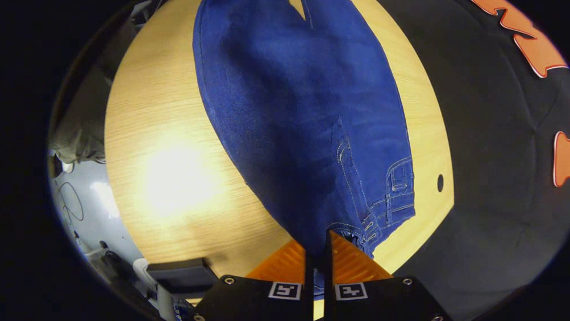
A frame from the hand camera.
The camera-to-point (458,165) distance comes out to 33.4 cm.
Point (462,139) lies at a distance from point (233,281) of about 56.4 cm.
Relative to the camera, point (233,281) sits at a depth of 6.2 cm.
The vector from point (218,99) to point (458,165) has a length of 57.7 cm.
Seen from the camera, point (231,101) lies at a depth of 14.8 cm.
